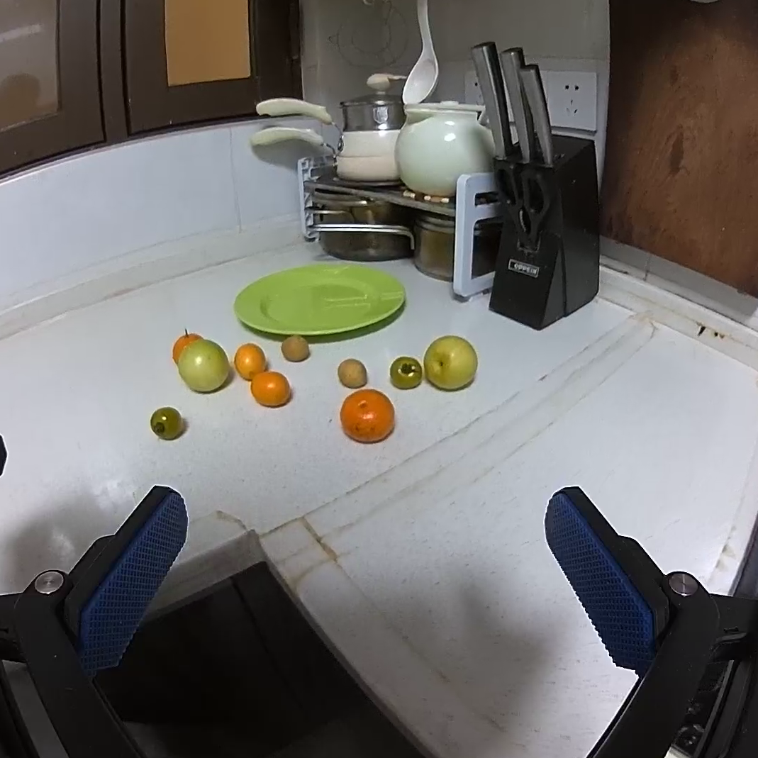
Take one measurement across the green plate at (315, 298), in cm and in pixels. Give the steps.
Actual size ≈ 22.1 cm
Edges: (234, 305), (405, 294)
Apparent size = sqrt((405 - 234)^2 + (305 - 294)^2) = 171 px
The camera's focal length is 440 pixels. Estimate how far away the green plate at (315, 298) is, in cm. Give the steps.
Depth = focal length * actual size / apparent size = 440 * 22.1 / 171 = 56.9 cm
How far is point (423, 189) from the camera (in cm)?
55.8
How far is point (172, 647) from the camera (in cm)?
25.3
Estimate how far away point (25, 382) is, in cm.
43.2
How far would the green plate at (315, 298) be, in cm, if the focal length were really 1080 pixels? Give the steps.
Depth = focal length * actual size / apparent size = 1080 * 22.1 / 171 = 139.6 cm
